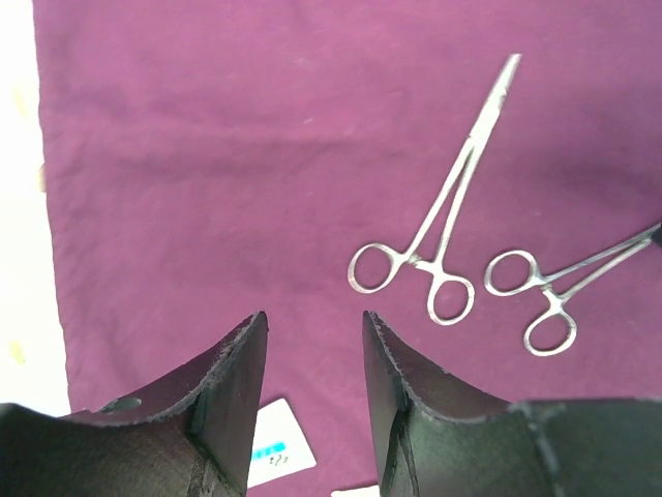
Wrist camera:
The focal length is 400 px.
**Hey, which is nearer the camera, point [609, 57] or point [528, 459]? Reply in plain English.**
It looks like point [528, 459] is nearer.

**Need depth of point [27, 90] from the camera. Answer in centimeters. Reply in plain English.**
Somewhere near 21.2 centimeters.

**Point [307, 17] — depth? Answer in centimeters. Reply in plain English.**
The camera is 19.7 centimeters from point [307, 17].

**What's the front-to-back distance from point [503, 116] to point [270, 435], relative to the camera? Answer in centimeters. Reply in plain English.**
Estimated 4.3 centimeters.

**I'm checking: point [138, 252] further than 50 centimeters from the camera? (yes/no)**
no

